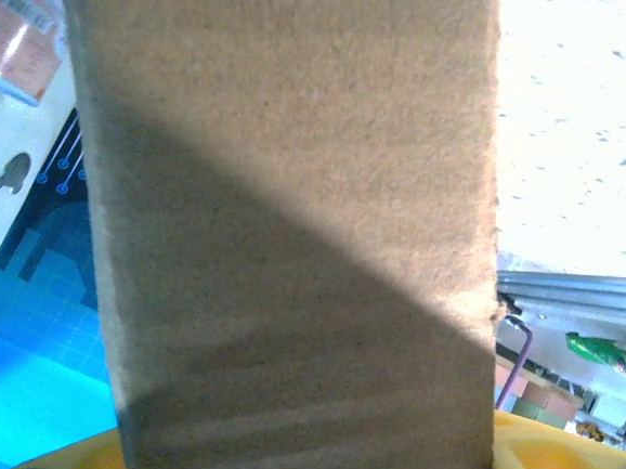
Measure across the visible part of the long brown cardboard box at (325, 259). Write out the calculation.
Actual size ≈ 4.9 cm
Edges: (95, 259), (494, 259)
Apparent size = 494 - 95 = 399 px
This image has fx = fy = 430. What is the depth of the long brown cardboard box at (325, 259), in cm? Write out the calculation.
Depth = focal length * actual size / apparent size = 430 * 4.9 / 399 = 5.3 cm
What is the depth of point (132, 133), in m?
0.046
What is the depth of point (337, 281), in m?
0.052
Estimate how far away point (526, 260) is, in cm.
30.0
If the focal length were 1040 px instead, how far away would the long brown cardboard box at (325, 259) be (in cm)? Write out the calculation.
Depth = focal length * actual size / apparent size = 1040 * 4.9 / 399 = 12.8 cm
